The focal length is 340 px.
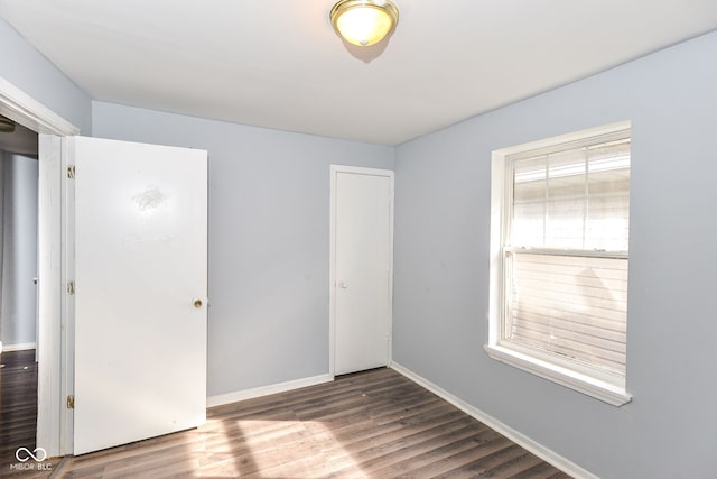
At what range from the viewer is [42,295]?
2.15 metres

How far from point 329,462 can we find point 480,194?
2.24 meters

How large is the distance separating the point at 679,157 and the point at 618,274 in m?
0.69

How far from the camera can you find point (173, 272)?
2.46 meters

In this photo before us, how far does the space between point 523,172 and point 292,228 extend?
2.07 metres

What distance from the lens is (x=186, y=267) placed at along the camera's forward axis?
250 cm

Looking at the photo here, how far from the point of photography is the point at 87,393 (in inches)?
88.1

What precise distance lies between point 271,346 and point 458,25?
9.48ft

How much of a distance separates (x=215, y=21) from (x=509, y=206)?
2280mm

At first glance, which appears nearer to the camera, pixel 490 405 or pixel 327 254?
pixel 490 405

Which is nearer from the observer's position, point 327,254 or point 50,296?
point 50,296

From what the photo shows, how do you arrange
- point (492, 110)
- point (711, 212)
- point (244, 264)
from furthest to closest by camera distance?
point (244, 264), point (492, 110), point (711, 212)

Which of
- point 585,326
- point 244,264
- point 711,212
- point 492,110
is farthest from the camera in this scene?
point 244,264

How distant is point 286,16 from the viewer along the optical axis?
1492 mm

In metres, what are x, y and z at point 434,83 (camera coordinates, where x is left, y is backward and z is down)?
(-0.48, -2.15, -0.99)

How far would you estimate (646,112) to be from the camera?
1784 millimetres

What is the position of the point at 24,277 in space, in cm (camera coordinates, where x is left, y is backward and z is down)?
(401, -406, 46)

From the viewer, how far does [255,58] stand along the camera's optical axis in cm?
188

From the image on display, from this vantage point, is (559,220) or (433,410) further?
(433,410)

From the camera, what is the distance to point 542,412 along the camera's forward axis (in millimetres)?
2279

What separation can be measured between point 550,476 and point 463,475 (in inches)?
21.1

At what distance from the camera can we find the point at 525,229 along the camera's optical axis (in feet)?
8.41

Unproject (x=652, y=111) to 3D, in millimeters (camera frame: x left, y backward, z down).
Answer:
(-1531, -1763, -665)
